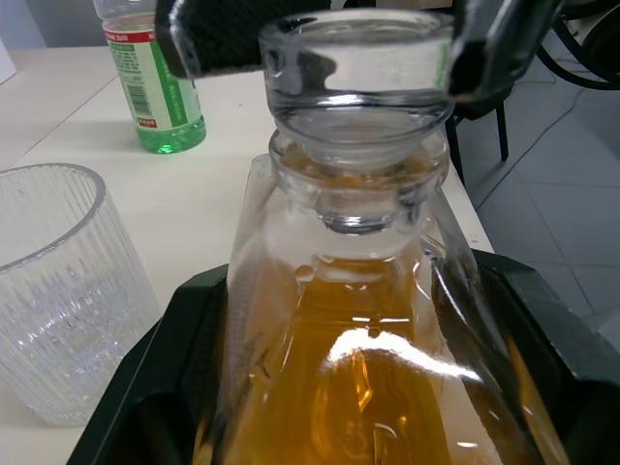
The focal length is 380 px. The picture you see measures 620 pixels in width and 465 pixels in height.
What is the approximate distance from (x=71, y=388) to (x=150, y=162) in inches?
9.67

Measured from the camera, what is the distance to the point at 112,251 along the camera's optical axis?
148 mm

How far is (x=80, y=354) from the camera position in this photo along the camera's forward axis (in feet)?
0.479

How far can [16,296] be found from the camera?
0.122 meters

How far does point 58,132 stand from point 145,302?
13.24 inches

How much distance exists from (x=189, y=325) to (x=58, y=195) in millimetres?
133

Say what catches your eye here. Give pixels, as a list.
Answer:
- glass [54,292]

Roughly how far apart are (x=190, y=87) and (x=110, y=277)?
245mm

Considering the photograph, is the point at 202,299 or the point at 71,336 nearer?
the point at 202,299

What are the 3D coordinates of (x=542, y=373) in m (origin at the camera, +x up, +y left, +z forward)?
(-0.023, -0.038, 0.061)

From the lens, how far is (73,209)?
0.167m

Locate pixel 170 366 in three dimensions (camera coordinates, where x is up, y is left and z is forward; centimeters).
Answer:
(-2.2, 2.2, 6.1)

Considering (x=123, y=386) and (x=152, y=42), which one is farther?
(x=152, y=42)

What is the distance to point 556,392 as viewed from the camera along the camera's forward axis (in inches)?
2.32

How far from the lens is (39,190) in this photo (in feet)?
0.524

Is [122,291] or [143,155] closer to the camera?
[122,291]

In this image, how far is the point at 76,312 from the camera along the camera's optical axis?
5.38 inches

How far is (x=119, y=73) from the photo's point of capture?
32.4cm
